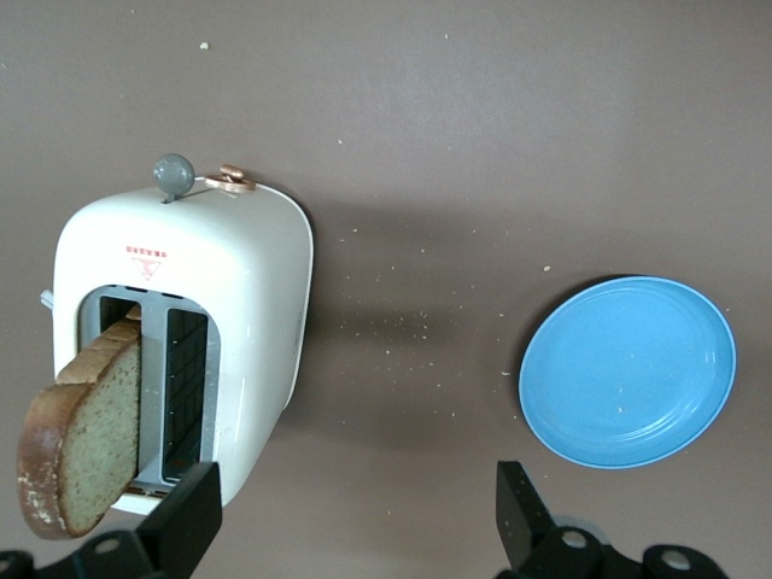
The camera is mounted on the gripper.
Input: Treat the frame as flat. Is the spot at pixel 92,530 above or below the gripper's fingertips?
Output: The spot at pixel 92,530 appears below the gripper's fingertips in the frame.
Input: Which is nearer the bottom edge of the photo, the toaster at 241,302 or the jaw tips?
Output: The jaw tips are closer to the bottom edge than the toaster at 241,302.
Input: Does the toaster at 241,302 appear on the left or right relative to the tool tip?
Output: Confirmed: left.
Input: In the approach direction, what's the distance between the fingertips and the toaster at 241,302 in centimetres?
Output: 11.7cm or so.
